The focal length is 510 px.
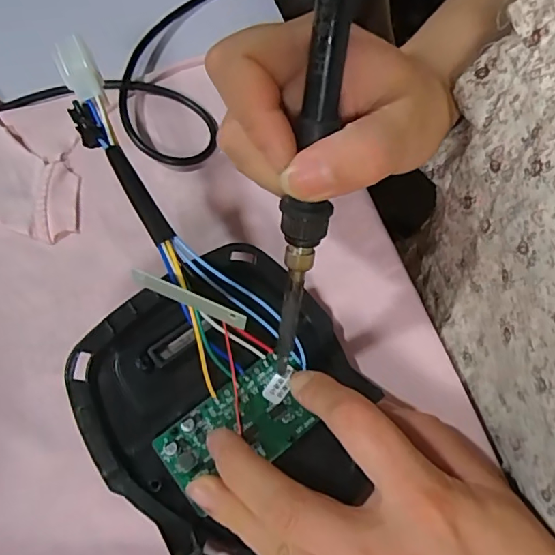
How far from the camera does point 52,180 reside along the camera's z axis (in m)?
0.296

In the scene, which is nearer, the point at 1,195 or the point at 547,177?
the point at 547,177

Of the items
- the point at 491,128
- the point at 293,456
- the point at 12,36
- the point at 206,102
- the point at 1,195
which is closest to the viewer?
the point at 491,128

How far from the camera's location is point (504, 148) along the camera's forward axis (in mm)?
201

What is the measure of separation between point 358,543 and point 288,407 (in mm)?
75

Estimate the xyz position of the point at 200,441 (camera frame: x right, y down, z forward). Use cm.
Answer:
(-3.6, 7.6, 23.7)

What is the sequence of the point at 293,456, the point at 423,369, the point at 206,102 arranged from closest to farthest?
the point at 293,456 → the point at 423,369 → the point at 206,102

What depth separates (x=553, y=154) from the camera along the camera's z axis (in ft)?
0.586

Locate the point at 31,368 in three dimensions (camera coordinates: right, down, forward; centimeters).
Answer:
(-12.4, 4.6, 25.5)

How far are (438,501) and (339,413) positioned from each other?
0.154ft

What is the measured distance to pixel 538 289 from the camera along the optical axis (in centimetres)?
18.6

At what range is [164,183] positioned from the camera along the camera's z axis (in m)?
0.304

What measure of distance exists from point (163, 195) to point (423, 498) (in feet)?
0.693

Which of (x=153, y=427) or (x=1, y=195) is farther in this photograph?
(x=1, y=195)

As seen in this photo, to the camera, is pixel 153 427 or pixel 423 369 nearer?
pixel 153 427

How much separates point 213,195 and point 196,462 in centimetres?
14.8

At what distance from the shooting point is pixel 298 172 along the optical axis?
186 mm

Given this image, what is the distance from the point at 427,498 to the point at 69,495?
0.523ft

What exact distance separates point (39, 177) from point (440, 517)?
27.3 cm

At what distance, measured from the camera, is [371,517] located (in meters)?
0.191

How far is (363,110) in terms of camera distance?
0.657 ft

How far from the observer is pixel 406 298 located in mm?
277

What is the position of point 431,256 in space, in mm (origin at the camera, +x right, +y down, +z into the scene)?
(86, -12, 283)
